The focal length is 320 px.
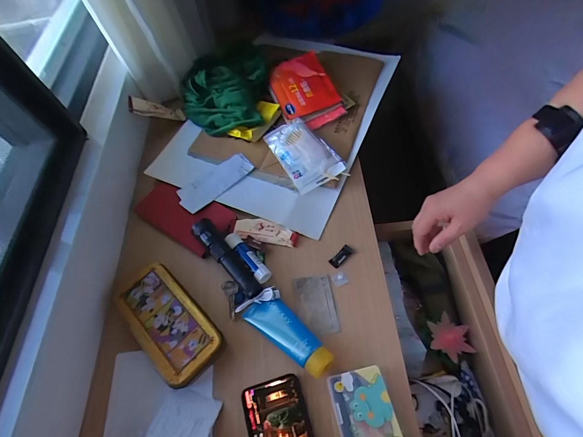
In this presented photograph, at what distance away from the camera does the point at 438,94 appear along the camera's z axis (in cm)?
99.7

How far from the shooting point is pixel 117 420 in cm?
44.1

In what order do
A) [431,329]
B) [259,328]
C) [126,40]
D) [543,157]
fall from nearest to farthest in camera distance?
[543,157] < [259,328] < [431,329] < [126,40]

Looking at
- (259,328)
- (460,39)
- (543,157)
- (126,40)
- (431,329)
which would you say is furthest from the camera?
(460,39)

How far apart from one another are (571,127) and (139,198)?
657 millimetres

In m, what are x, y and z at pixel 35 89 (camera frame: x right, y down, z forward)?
(-0.382, -0.192, 0.478)

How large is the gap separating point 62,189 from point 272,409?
19.76 inches

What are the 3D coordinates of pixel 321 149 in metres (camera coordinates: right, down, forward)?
(0.055, -0.129, 0.595)

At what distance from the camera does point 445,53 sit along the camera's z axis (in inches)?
38.09

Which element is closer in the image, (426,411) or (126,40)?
(426,411)

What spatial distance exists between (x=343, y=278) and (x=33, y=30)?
1.561m

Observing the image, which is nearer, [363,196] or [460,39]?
[363,196]

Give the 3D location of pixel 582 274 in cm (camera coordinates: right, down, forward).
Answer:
(22.5, 4.3, 24.8)

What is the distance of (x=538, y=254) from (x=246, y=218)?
41.0 cm

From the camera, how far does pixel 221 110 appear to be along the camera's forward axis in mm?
644

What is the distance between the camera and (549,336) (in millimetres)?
255

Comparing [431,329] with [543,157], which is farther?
[431,329]

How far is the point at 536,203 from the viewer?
0.296 m

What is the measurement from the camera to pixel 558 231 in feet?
0.883

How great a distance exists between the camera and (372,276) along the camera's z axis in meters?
0.510

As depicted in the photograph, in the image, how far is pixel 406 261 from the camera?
0.595 meters

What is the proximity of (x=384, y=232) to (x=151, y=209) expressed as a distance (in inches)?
16.95

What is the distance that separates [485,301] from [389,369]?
0.697ft
